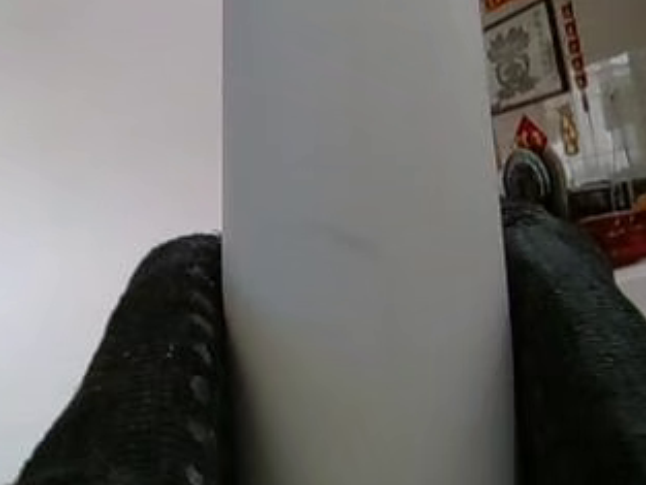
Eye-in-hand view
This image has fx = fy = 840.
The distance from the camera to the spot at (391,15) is 8 cm.
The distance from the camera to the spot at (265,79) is 8 cm.
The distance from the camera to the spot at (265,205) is 8 cm.
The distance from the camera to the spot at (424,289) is 7 cm.
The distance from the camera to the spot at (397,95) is 7 cm.
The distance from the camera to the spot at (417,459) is 7 cm.
